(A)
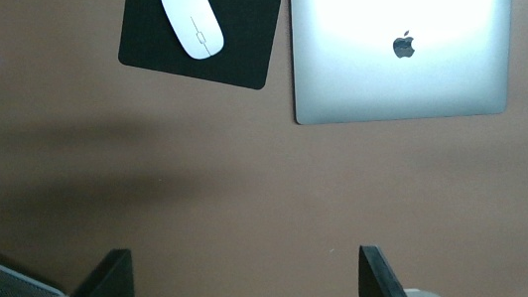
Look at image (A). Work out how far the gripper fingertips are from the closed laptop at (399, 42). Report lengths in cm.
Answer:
Something like 43.7 centimetres.
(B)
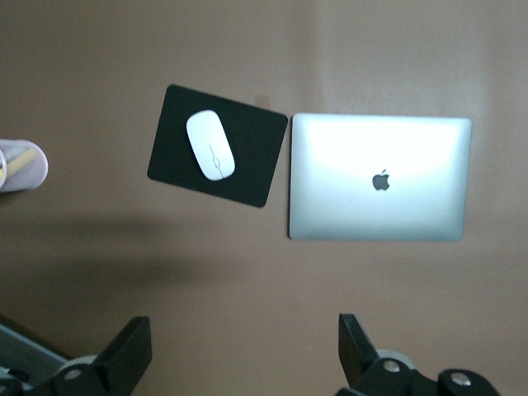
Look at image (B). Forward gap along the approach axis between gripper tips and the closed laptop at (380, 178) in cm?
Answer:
The closed laptop at (380, 178) is 38.1 centimetres ahead.
